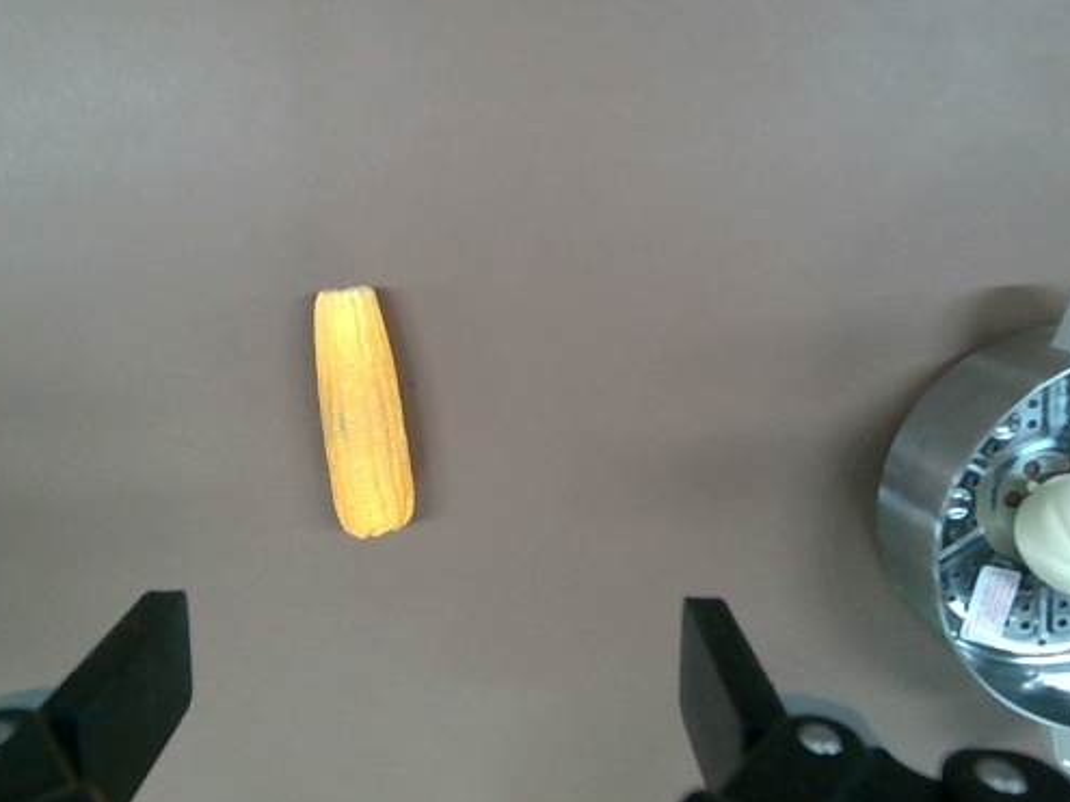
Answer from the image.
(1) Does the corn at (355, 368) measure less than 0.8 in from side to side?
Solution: no
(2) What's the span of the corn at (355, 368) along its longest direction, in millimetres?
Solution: 151 mm.
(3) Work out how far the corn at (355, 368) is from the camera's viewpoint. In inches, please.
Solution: I'd estimate 19.5 in.
